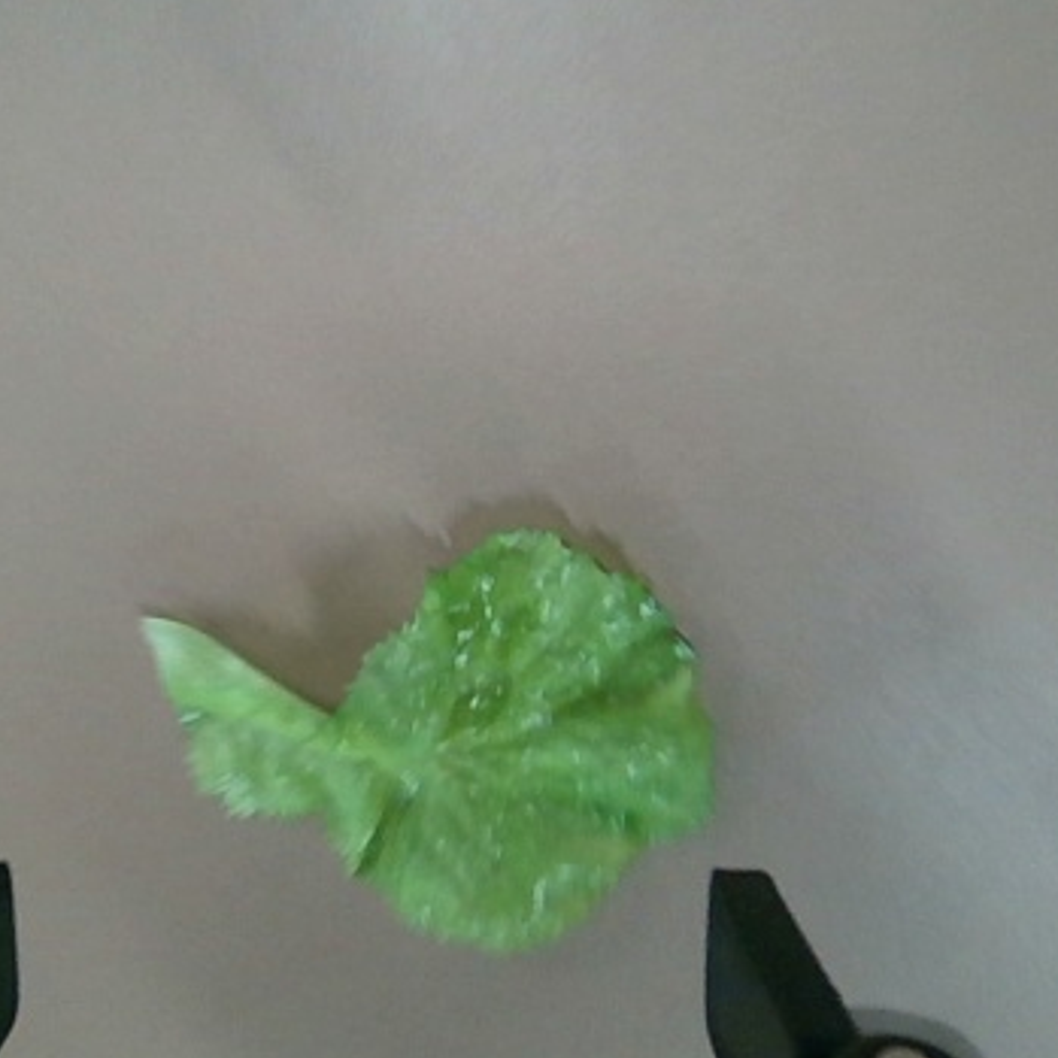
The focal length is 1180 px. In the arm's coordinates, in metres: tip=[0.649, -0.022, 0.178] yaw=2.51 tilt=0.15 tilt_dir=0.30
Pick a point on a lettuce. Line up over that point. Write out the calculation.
Lettuce: at (522, 735)
Where the gripper would land: (452, 580)
Offset right in the image ~ 0.019 m
Offset up in the image ~ -0.045 m
Image right, in the arm's axes = (cos(yaw), sin(yaw)) = (cos(2.51), sin(2.51)) = (-0.807, 0.590)
Image up, in the arm's axes = (-sin(yaw), cos(yaw)) = (-0.590, -0.807)
Move = offset right * image right + offset up * image up = 0.019 * (-0.807, 0.590) + (-0.045) * (-0.590, -0.807) = (0.011, 0.048) m
New position = tip + move = (0.649, -0.022) + (0.011, 0.048) = (0.660, 0.026) m
Length of the move = sqrt(0.011**2 + 0.048**2) = 0.049 m
Lined up before the move (within 0.02 m)? 0.049 >= 0.02, so no
